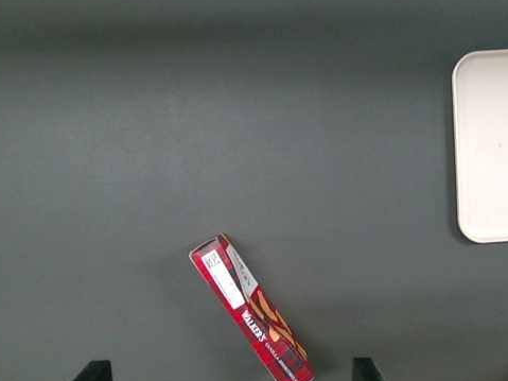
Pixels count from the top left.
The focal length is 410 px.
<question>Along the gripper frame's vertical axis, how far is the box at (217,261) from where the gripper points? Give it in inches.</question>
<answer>Down 1.6 inches</answer>
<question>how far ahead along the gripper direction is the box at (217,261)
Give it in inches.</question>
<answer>12.7 inches</answer>
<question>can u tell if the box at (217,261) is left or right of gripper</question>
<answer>Left</answer>
